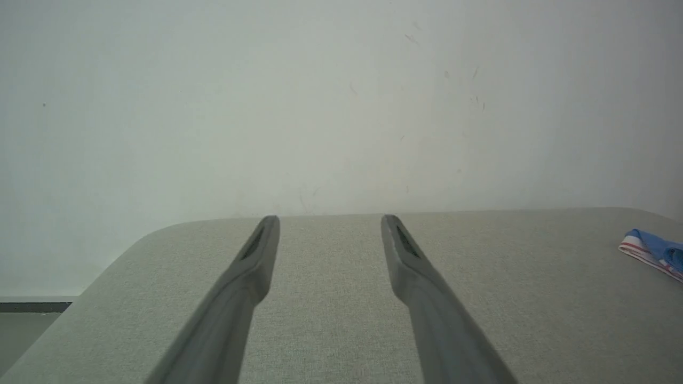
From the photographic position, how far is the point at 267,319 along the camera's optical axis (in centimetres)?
26.8

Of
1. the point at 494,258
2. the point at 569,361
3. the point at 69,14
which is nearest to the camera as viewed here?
the point at 569,361

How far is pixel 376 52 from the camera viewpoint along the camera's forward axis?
0.53m

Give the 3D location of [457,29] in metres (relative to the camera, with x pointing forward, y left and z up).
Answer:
(0.517, -0.234, 0.310)

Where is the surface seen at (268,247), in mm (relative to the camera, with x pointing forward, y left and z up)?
(85, 23, -20)

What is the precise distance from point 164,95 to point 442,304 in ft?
2.13

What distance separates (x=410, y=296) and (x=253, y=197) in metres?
0.62

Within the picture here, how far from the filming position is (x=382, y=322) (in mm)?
260

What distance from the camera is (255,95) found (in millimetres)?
548

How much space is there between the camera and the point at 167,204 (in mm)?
647

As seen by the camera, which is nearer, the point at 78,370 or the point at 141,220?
the point at 78,370

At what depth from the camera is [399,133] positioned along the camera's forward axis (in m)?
0.60

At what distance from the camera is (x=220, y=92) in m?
0.54

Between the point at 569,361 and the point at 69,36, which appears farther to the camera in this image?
the point at 69,36

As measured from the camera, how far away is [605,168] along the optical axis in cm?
66.8

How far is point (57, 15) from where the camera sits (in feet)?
1.52

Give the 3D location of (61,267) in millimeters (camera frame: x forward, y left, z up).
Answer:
(717, 800, -240)

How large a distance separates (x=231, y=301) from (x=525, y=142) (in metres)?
0.75

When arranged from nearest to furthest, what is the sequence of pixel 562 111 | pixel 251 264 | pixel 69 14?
pixel 251 264, pixel 69 14, pixel 562 111

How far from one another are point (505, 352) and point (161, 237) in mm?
517

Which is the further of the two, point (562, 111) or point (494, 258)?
point (562, 111)

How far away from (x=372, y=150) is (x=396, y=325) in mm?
418

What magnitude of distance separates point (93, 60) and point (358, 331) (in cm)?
68.5
